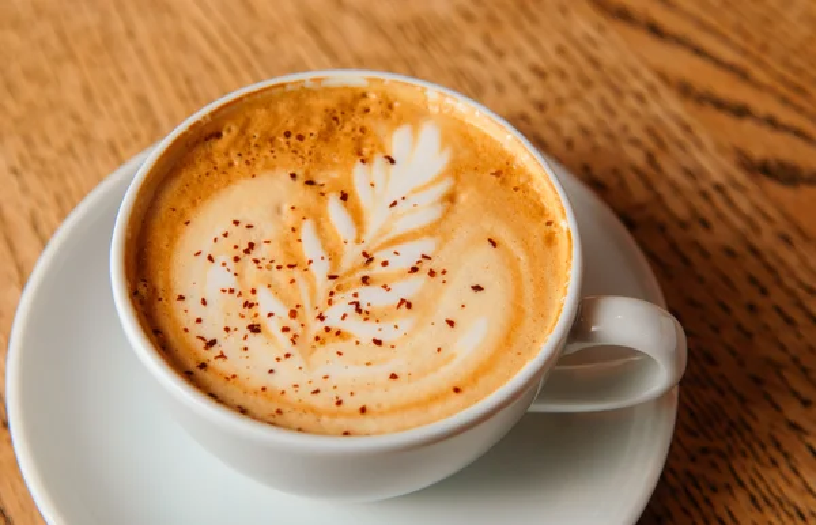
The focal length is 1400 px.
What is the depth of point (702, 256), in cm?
39.1
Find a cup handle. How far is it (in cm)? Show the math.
Pixel: (616, 373)
Edge pixels: (531, 410), (676, 321)
Size in pixels = sqrt((676 - 531)^2 + (410 - 321)^2) = 170 px
Actual size: about 3.9 cm
Depth = focal length * actual size / size in pixels = 1400 * 3.9 / 170 = 32.1 cm
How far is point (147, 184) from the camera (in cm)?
33.2
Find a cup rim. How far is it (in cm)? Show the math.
Pixel: (337, 441)
Edge pixels: (113, 282), (570, 323)
Size in pixels = sqrt((570 - 113)^2 + (323 - 282)^2) = 459 px
Actual size: about 9.6 cm
Depth = focal length * actual size / size in pixels = 1400 * 9.6 / 459 = 29.3 cm
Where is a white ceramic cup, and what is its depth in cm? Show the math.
Pixel: (420, 442)
Edge pixels: (151, 373), (682, 365)
Size in pixels = sqrt((682 - 151)^2 + (373 - 365)^2) = 531 px
Actual size: about 11.3 cm
Depth = focal length * actual size / size in pixels = 1400 * 11.3 / 531 = 29.8 cm
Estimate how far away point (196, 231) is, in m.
0.33
